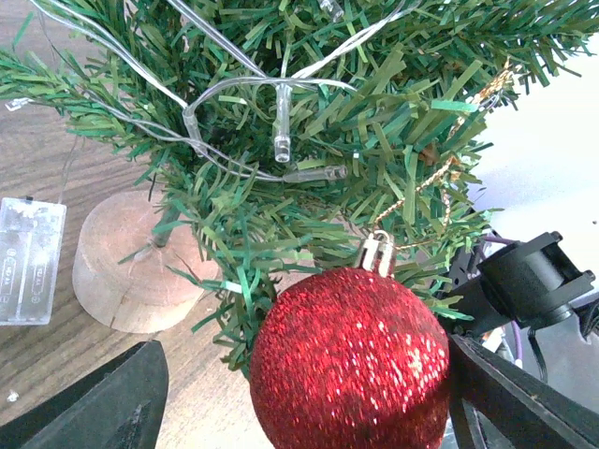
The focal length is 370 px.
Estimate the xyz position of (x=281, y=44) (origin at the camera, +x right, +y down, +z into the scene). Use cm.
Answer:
(-0.8, -6.5, 13.0)

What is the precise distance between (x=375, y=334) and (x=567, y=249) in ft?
1.29

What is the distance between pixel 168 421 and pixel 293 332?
0.21m

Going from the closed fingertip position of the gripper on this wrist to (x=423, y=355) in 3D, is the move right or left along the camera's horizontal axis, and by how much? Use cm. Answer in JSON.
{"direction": "right", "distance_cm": 2.5}

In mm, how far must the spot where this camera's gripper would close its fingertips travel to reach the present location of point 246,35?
110

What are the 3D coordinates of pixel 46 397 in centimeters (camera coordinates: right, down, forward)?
(-15.3, 10.1, 21.5)

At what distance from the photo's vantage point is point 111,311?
0.796 feet

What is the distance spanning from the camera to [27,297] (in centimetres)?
22.2

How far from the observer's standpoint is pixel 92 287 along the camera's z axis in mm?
235

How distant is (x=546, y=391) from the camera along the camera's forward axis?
6.4cm

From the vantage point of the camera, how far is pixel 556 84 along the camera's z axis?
1.885 ft

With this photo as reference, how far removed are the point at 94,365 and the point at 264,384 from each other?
21.3 centimetres

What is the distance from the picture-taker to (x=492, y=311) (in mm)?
403

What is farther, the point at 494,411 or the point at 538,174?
the point at 538,174

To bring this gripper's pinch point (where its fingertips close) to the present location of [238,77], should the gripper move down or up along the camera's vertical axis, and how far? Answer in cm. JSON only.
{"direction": "up", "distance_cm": 8.4}

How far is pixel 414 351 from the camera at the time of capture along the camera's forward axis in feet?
0.25

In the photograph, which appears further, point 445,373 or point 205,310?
point 205,310

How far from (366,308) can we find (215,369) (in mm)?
233

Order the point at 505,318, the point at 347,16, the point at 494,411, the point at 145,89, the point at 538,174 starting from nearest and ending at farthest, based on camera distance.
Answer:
the point at 494,411 < the point at 347,16 < the point at 145,89 < the point at 505,318 < the point at 538,174

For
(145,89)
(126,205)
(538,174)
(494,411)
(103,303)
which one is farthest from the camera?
(538,174)

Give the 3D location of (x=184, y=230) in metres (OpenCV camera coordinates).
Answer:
(-0.088, 0.002, 0.272)

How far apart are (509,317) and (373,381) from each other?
39.3 cm

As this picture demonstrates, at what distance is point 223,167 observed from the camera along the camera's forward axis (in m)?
0.14

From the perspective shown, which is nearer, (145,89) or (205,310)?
(145,89)

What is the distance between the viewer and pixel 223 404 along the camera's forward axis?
26.6 centimetres

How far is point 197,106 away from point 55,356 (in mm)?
195

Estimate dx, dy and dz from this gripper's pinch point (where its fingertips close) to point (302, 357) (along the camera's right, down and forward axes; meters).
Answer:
(-0.001, -0.008, -0.021)
